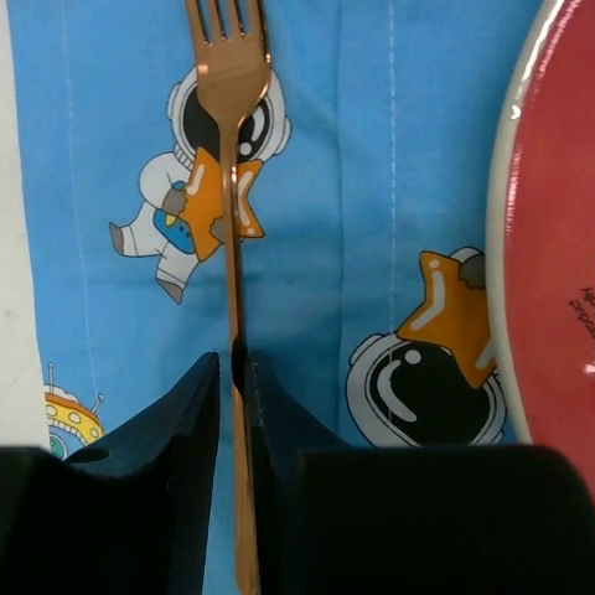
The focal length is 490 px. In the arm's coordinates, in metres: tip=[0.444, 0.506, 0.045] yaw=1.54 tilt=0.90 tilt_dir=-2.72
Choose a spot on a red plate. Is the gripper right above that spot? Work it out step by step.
Red plate: pixel (583, 248)
Where the gripper would land: (233, 364)
Error right in the image ≈ 0.086 m
Error up in the image ≈ 0.034 m
Image right, in the arm's axes = (cos(yaw), sin(yaw)) = (cos(1.54), sin(1.54)) = (0.031, 1.000)
Image up, in the arm's axes = (-sin(yaw), cos(yaw)) = (-1.000, 0.031)
Move = error right × image right + error up × image up = 0.086 × (0.031, 1.000) + 0.034 × (-1.000, 0.031) = (-0.031, 0.087) m
Target = tip + move = (0.444, 0.506) + (-0.031, 0.087) = (0.413, 0.593) m
Distance to move = √((-0.031)² + 0.087²) = 0.092 m
Lined up (within 0.02 m)? 0.092 ≥ 0.02, so no
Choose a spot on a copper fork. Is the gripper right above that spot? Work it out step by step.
Copper fork: pixel (227, 74)
Where the gripper would land: (233, 364)
Error right in the image ≈ 0.001 m
Error up in the image ≈ 0.083 m
Image right, in the arm's axes = (cos(yaw), sin(yaw)) = (cos(1.54), sin(1.54)) = (0.031, 1.000)
Image up, in the arm's axes = (-sin(yaw), cos(yaw)) = (-1.000, 0.031)
Move = error right × image right + error up × image up = 0.001 × (0.031, 1.000) + 0.083 × (-1.000, 0.031) = (-0.083, 0.004) m
Target = tip + move = (0.444, 0.506) + (-0.083, 0.004) = (0.361, 0.510) m
Distance to move = √((-0.083)² + 0.004²) = 0.083 m
Lined up (within 0.02 m)? 0.083 ≥ 0.02, so no
